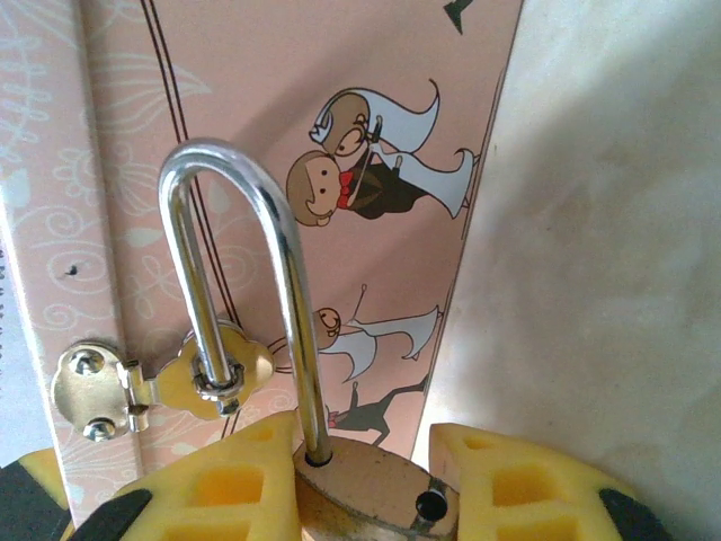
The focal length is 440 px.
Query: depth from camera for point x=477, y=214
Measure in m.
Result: 0.097
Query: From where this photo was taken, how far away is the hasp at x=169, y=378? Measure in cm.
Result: 8.1
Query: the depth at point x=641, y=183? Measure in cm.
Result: 6.2
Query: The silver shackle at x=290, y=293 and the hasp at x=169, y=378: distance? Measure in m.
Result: 0.032
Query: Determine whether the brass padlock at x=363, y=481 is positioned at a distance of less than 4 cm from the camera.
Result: No
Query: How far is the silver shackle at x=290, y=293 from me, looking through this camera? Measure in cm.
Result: 6.8
